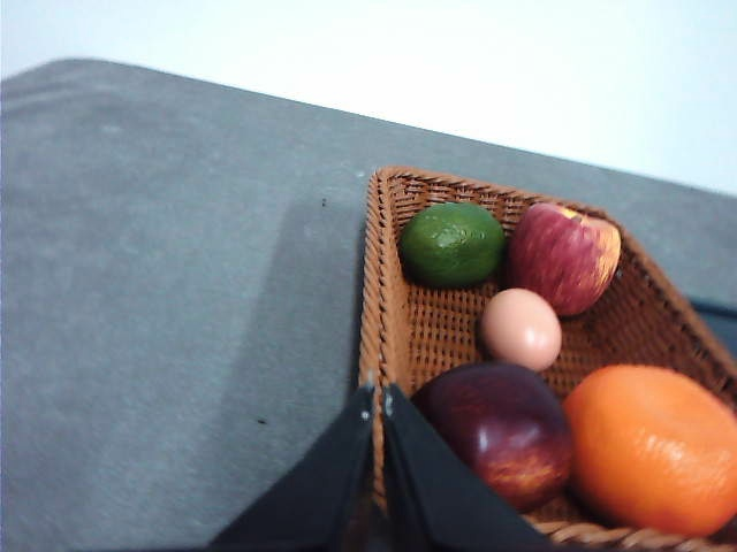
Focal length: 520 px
[request] Tell me the distance from the viewpoint to the surface at x=539, y=248. Reply in plain English.
[reply] 336 millimeters from the camera.
[request] Tell me the distance from the viewpoint to the egg at x=521, y=328. Reply in plain English.
[reply] 288 millimeters from the camera.
[request] Tell me the distance from the viewpoint to the apple at x=562, y=258. Reply in plain English.
[reply] 329 millimeters from the camera.
[request] Tell me the distance from the viewpoint to the plum at x=502, y=429. Reply in plain English.
[reply] 193 millimeters from the camera.
[request] Tell me the distance from the viewpoint to the surface at x=260, y=367. Reply in plain English.
[reply] 284 millimeters from the camera.
[request] Tell me the distance from the viewpoint to the surface at x=453, y=407. Reply in plain English.
[reply] 200 millimeters from the camera.
[request] how much deeper in the frame is the surface at x=69, y=165 than the surface at x=230, y=304
Reply in plain English.
[reply] Roughly 100 millimeters.
